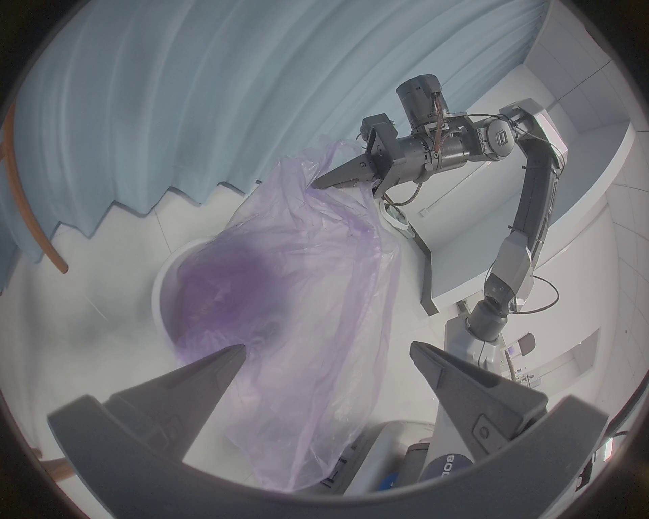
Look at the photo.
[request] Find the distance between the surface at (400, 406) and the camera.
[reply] 59.1 cm
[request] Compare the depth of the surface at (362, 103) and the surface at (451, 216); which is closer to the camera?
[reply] The surface at (362, 103)
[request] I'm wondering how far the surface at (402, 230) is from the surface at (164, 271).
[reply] 190.5 cm
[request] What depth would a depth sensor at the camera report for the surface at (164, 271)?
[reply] 18.9 cm
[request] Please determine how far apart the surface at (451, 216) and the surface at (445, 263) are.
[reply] 66.5 cm
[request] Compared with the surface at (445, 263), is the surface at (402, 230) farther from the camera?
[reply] Yep
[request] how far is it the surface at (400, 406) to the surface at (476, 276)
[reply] 95.0 cm
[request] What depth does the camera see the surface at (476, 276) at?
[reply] 95.7 cm
